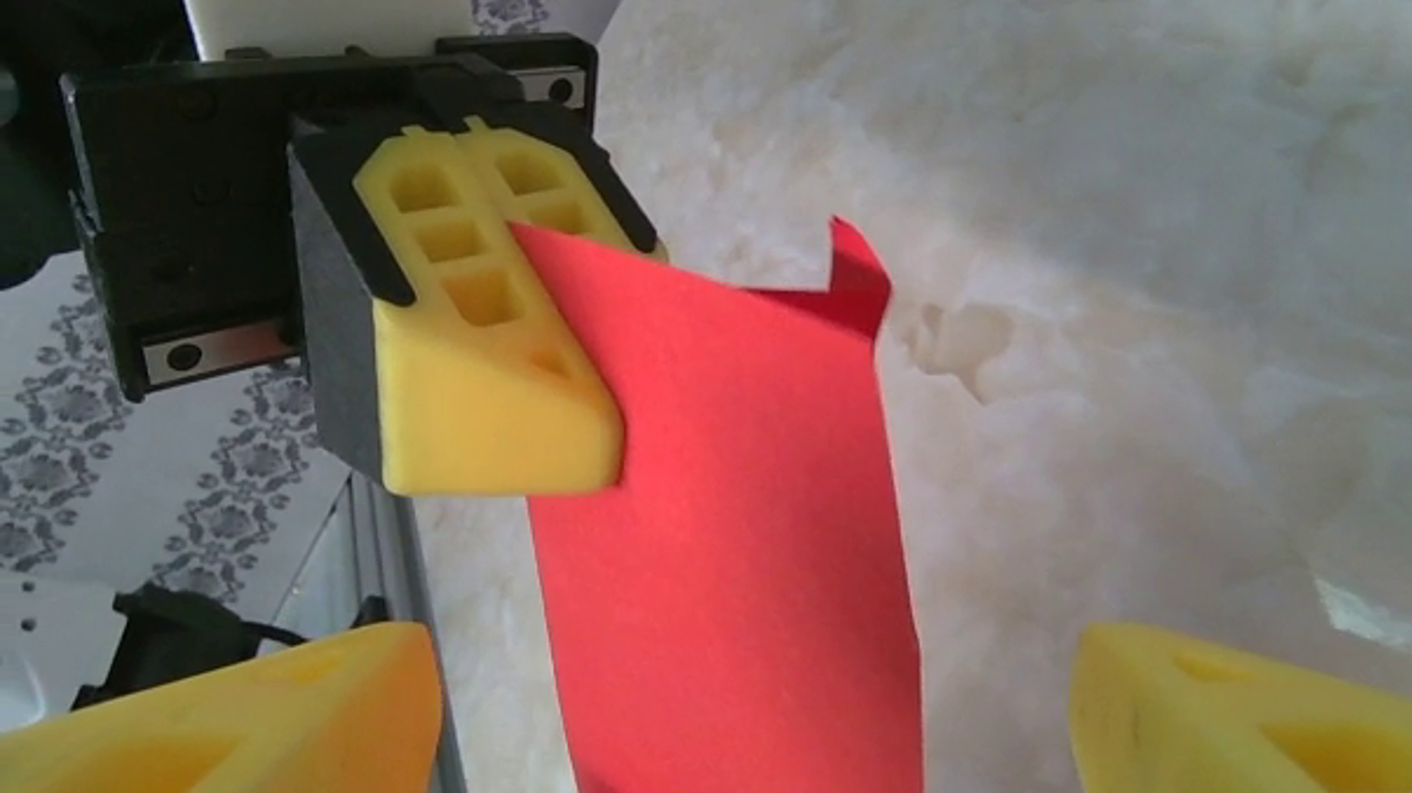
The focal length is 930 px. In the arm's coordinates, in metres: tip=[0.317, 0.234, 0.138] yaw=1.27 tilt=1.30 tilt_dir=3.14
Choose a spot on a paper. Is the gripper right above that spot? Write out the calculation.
Paper: pixel (728, 568)
Spot straight below the gripper: (864, 704)
Offset right in the image ≈ -0.012 m
Offset up in the image ≈ 0.017 m
Image right, in the arm's axes = (cos(yaw), sin(yaw)) = (cos(1.27), sin(1.27)) = (0.296, 0.955)
Image up, in the arm's axes = (-sin(yaw), cos(yaw)) = (-0.955, 0.296)
Move = offset right × image right + offset up × image up = -0.012 × (0.296, 0.955) + 0.017 × (-0.955, 0.296) = (-0.020, -0.006) m
New position = tip + move = (0.317, 0.234) + (-0.020, -0.006) = (0.297, 0.228) m
Length of the move = √((-0.020)² + (-0.006)²) = 0.021 m
Lined up (within 0.02 m)? 0.021 ≥ 0.02, so no
